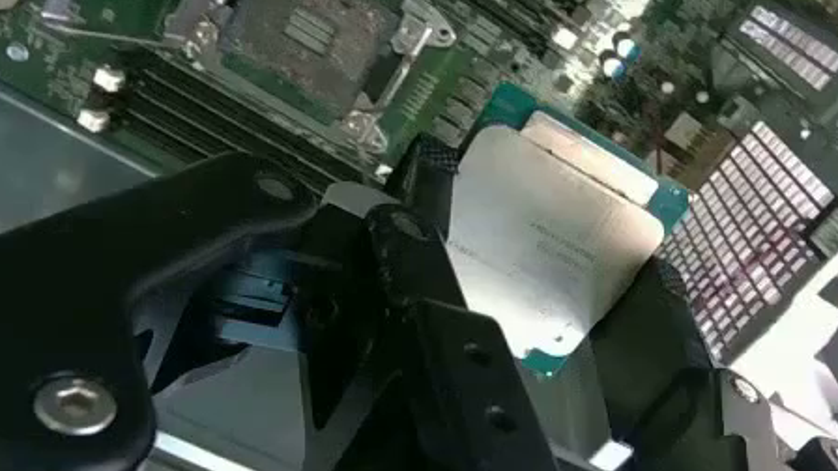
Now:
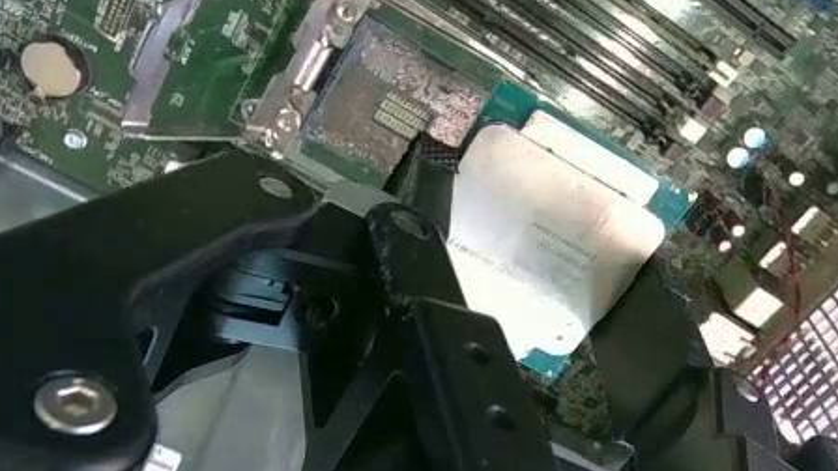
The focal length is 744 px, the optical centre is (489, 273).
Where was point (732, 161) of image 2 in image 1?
[608, 72]
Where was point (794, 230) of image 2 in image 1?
[667, 136]
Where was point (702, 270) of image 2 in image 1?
hidden
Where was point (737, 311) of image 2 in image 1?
hidden
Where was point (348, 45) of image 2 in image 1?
out of view
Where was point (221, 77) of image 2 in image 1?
out of view
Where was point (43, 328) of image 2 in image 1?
on the gripper
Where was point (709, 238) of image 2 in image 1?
hidden
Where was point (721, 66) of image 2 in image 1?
out of view
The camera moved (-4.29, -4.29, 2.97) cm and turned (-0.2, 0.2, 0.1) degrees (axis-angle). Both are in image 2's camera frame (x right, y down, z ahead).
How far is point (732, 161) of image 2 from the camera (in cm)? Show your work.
In image 1: (608, 72)
Lens distortion: small
Without the rotation = (608, 72) rotated by (0.2, -0.2, -0.1) degrees = (605, 69)
Disparity in x = 605 − 732 = -127 px
Pixels from centre = 605 − 489 = 116 px
Depth = (focal length × move right − pixels from centre × move ahead) / disparity = (744 × (-4.29) − 116 × 2.97) / (-127) = (-3191.76 − 344.52) / (-127) = -3536.28 / (-127) = 27.8 cm
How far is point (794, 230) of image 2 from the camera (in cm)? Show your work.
In image 1: (667, 136)
Lens distortion: small
Without the rotation = (667, 136) rotated by (0.2, -0.2, -0.1) degrees = (664, 133)
Disparity in x = 664 − 794 = -130 px
Pixels from centre = 664 − 489 = 175 px
Depth = (focal length × move right − pixels from centre × move ahead) / disparity = (744 × (-4.29) − 175 × 2.97) / (-130) = (-3191.76 − 519.75) / (-130) = -3711.51 / (-130) = 28.6 cm
